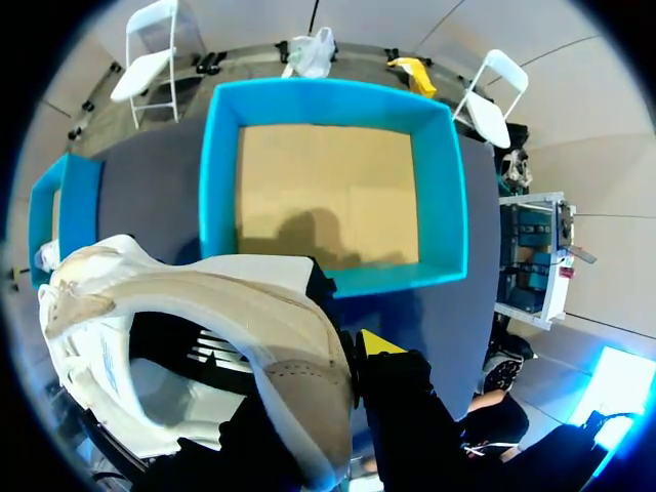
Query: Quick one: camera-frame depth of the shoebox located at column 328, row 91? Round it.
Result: 26 centimeters
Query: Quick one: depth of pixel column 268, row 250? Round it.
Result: 36 centimeters
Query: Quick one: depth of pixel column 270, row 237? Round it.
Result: 36 centimeters
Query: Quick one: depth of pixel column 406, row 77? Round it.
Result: 122 centimeters
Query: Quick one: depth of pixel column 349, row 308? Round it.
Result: 41 centimeters
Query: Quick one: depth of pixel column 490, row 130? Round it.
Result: 92 centimeters
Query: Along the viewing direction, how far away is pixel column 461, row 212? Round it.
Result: 30 centimeters
